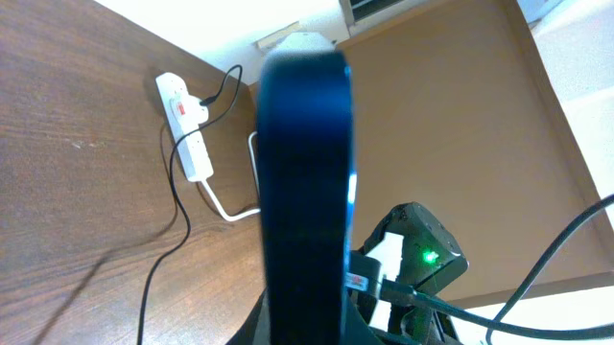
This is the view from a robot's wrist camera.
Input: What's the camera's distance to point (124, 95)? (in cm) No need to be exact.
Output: Approximately 48 cm.
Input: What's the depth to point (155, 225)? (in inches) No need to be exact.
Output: Approximately 18 in.
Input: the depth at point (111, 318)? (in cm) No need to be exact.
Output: Approximately 35 cm.
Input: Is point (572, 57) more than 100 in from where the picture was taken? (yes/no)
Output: No.
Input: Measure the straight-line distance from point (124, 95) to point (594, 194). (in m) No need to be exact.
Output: Approximately 1.05 m.
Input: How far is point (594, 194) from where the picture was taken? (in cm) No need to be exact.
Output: Approximately 76 cm.
